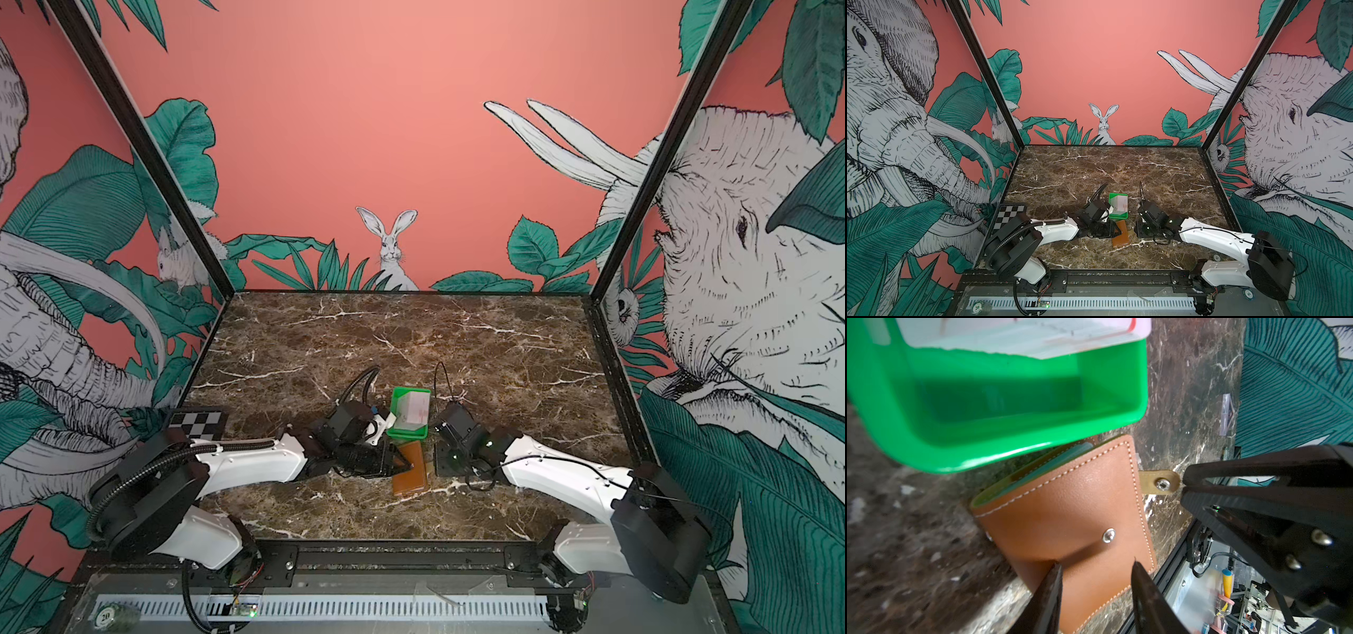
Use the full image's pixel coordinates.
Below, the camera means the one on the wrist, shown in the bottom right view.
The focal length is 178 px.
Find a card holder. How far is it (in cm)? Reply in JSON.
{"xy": [1066, 509], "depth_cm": 8.6}
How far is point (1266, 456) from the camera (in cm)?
11.8
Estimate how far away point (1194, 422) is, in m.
0.253
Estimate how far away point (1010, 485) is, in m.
0.081
